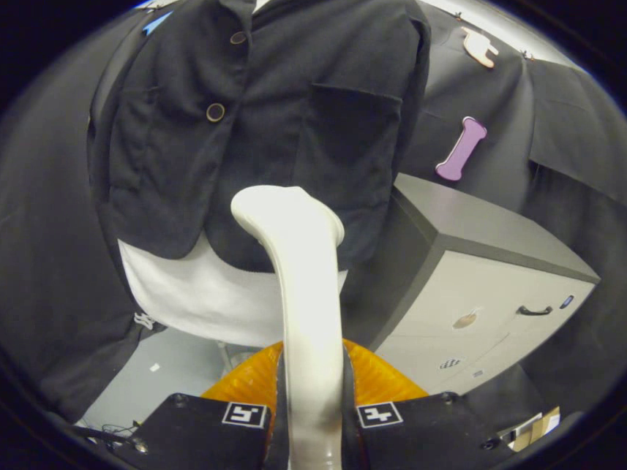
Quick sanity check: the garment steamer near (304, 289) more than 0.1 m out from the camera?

yep

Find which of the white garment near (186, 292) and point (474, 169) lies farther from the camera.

point (474, 169)

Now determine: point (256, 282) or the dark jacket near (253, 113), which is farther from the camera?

point (256, 282)

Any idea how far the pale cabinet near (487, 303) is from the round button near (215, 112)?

0.397 m

